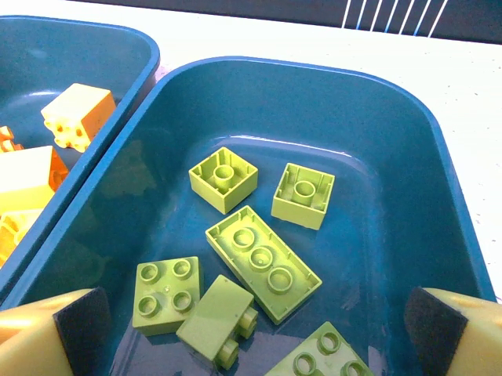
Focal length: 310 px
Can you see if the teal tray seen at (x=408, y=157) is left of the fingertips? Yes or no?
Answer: No
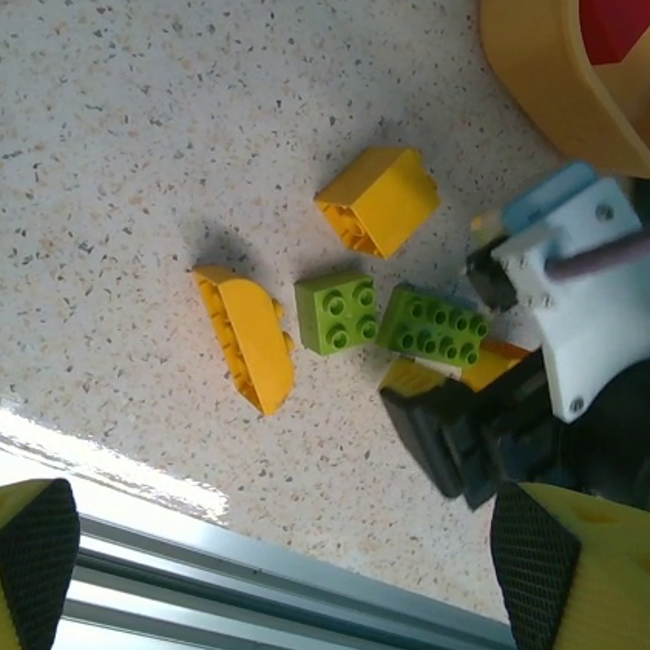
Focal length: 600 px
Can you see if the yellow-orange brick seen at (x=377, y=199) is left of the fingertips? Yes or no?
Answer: No
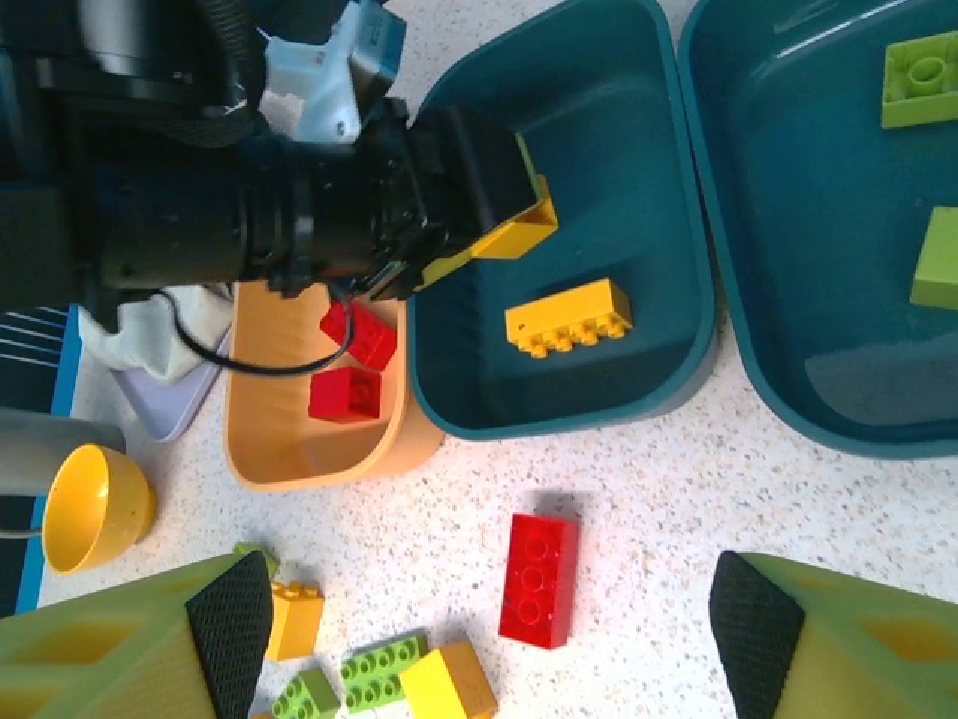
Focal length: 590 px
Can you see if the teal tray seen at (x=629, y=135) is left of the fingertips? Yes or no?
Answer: No
